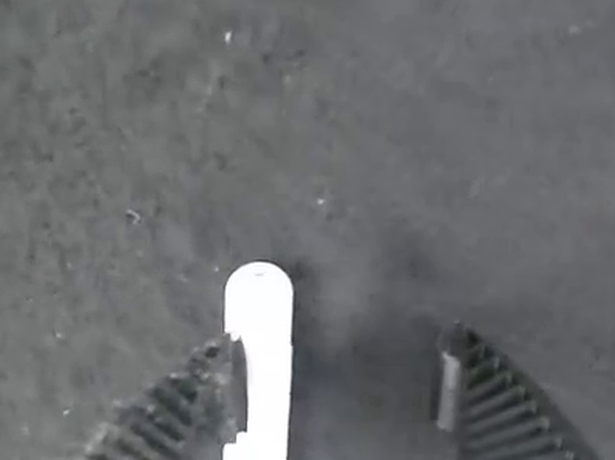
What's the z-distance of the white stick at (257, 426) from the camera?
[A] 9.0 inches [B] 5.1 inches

B

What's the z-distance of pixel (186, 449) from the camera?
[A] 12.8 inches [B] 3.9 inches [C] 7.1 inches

B

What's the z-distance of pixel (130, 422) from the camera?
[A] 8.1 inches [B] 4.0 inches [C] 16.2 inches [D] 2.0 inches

B

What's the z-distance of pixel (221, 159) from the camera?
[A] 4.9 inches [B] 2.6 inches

A

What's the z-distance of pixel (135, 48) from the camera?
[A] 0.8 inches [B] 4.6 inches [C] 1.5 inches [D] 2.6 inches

B

